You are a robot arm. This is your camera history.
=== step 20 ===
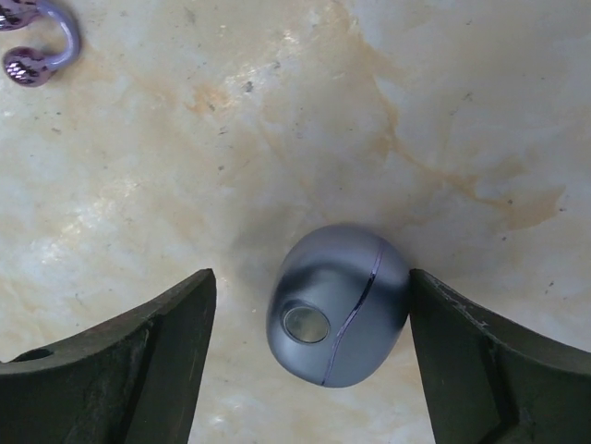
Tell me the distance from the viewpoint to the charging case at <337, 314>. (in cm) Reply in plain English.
Close to 12.7 cm.

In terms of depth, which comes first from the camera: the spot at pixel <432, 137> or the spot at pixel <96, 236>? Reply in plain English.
Should be the spot at pixel <432, 137>.

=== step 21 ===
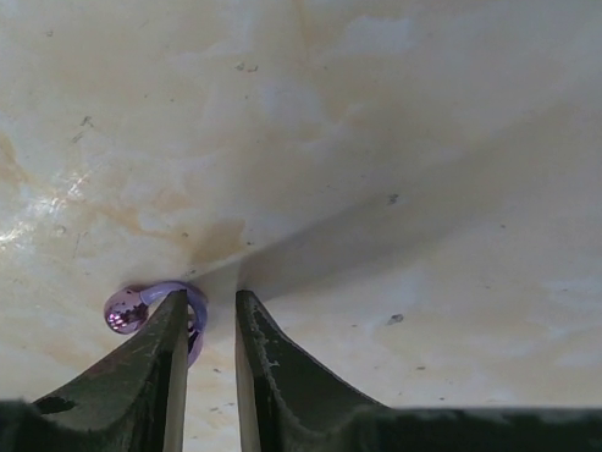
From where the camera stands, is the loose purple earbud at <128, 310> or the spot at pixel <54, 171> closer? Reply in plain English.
The spot at pixel <54, 171> is closer to the camera.

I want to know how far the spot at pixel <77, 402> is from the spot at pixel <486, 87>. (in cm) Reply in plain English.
Estimated: 9.0 cm.

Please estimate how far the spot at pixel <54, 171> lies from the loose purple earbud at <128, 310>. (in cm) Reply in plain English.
4.9 cm

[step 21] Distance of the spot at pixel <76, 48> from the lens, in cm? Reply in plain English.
I'd estimate 10.1 cm.

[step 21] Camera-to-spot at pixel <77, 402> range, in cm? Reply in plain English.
That's 6.9 cm.

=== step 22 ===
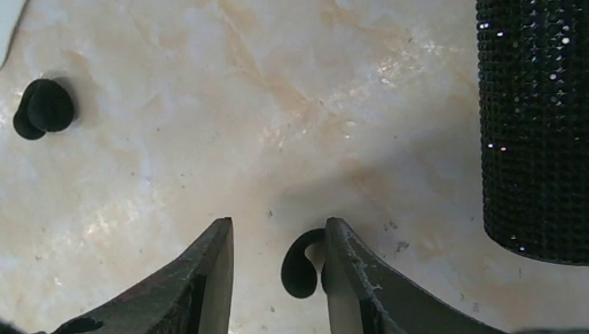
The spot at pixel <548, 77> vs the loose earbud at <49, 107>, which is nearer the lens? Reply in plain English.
The spot at pixel <548, 77> is nearer.

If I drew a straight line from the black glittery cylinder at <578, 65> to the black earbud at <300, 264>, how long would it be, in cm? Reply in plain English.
It's about 10.0 cm.

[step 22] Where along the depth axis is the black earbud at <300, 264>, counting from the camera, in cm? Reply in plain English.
I'd estimate 16.4 cm.

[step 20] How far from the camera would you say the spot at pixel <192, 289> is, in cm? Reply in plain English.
About 12.1 cm.

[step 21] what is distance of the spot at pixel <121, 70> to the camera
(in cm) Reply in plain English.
Around 10.4 cm.

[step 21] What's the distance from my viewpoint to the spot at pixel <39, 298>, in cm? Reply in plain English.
Estimated at 15.6 cm.

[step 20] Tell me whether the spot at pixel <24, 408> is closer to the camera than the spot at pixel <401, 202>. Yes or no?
Yes.

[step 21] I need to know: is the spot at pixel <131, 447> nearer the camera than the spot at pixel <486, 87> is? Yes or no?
Yes.

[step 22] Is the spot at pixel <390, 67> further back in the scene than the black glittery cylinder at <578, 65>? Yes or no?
Yes.

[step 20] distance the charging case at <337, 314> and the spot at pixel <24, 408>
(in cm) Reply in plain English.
approx 8.8 cm

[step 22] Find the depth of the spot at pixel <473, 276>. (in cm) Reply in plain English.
The depth is 14.8 cm.

